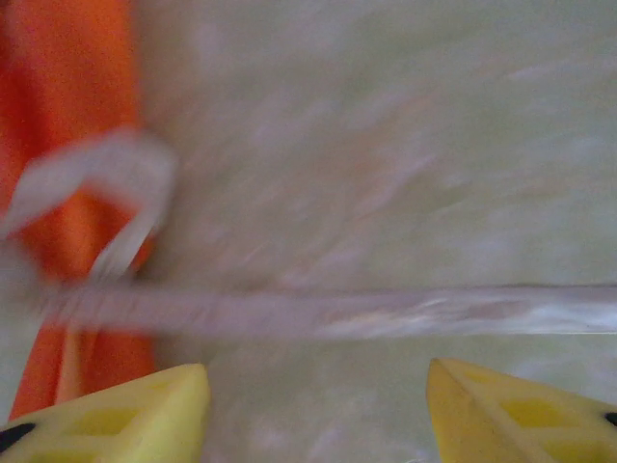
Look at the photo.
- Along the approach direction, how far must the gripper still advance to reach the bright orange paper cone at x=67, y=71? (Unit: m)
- 0.136m.
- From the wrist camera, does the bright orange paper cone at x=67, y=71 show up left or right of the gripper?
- Left.
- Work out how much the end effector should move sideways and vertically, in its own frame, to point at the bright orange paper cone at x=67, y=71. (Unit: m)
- 0.125m to the left, then 0.067m up.
